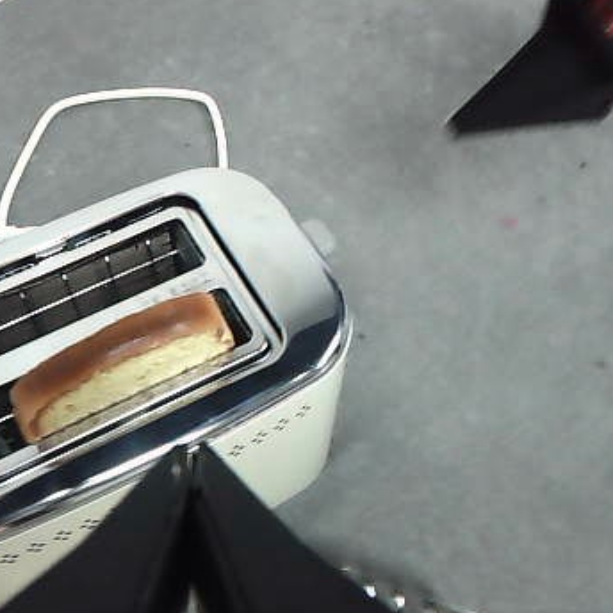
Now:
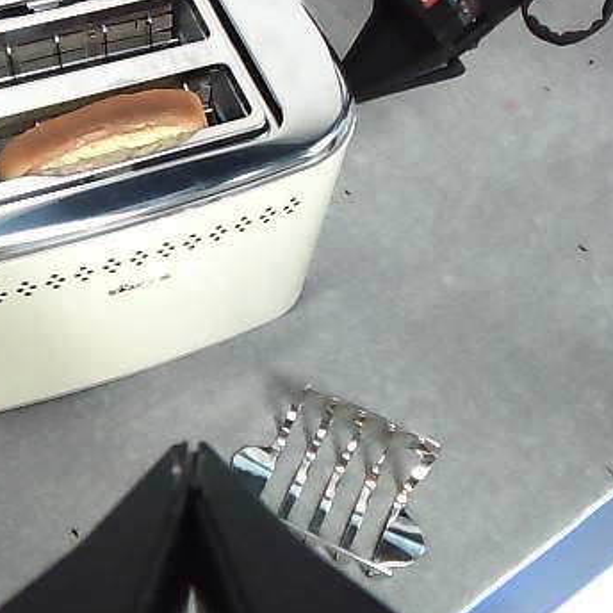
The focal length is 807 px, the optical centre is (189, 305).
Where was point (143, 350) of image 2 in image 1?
hidden
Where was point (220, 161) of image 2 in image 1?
[228, 392]
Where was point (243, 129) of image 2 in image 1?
[246, 354]
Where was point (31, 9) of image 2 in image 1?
[40, 258]
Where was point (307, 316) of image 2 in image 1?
[338, 473]
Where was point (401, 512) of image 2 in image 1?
out of view
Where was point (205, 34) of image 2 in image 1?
[201, 258]
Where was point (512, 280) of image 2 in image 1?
[536, 408]
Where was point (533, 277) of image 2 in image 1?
[556, 402]
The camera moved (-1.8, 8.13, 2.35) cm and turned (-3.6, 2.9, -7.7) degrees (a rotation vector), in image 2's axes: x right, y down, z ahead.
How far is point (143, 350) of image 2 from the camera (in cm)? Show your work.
In image 1: hidden, so can't triangulate
Depth ≈ 45.6 cm
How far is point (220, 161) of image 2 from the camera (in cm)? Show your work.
In image 1: (228, 392)
Lens distortion: small
Without the rotation = (228, 392) rotated by (3.6, -2.9, 7.7) degrees = (179, 343)
Parallax in y = 343 − 161 = 182 px
Pixels from centre = 343 − 305 = 38 px
Depth = (focal length × move down − pixels from centre × move ahead) ÷ parallax = (807 × 8.13 − 38 × 2.35) ÷ 182 = (6560.91 − 89.3) ÷ 182 = 6471.61 ÷ 182 = 35.6 cm
